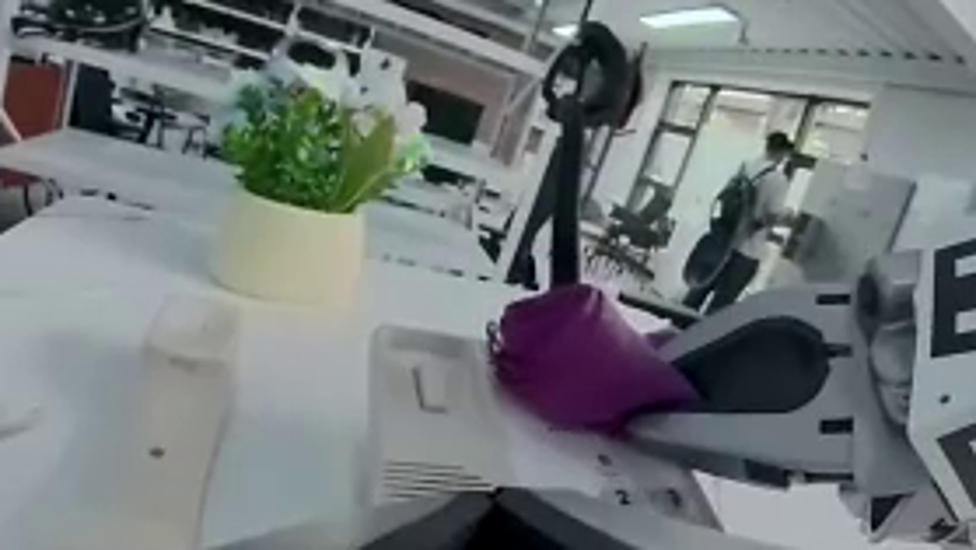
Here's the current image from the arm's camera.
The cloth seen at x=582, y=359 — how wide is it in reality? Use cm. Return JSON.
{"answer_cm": 7.7}
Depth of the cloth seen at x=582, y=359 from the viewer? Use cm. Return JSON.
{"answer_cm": 22.9}
